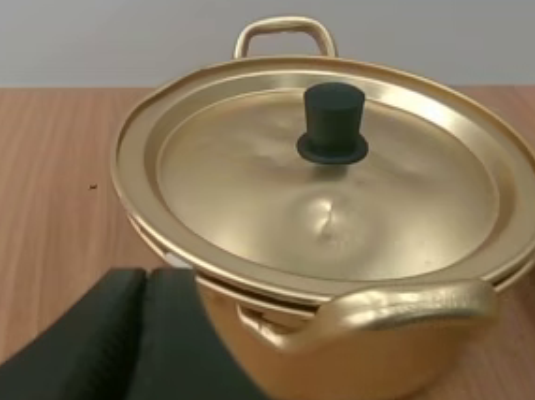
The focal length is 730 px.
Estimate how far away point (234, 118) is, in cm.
31.6
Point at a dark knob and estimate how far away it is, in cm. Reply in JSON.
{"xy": [333, 141], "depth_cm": 27.6}
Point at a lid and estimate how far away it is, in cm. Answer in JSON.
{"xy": [309, 178], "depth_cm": 27.1}
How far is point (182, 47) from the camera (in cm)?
48.2
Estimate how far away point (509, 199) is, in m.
0.271
